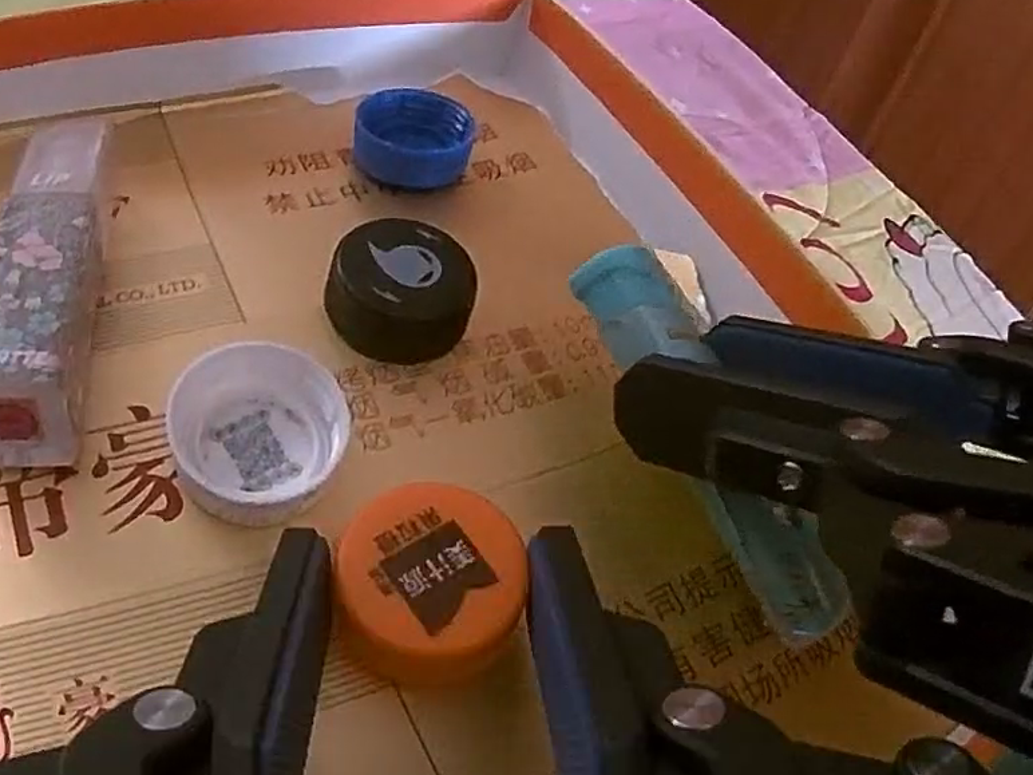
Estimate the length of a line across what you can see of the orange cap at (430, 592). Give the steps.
Actual size ≈ 3.1 cm
Edges: (430, 483), (430, 684)
Apparent size = 684 − 483 = 201 px
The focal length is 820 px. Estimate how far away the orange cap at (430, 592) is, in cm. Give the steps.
Distance = focal length × actual size ÷ apparent size = 820 × 3.1 ÷ 201 = 12.6 cm
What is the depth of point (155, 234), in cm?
17.2
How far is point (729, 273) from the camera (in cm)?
18.6
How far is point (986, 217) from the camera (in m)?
0.463
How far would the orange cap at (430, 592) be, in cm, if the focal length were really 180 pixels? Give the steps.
Distance = focal length × actual size ÷ apparent size = 180 × 3.1 ÷ 201 = 2.8 cm
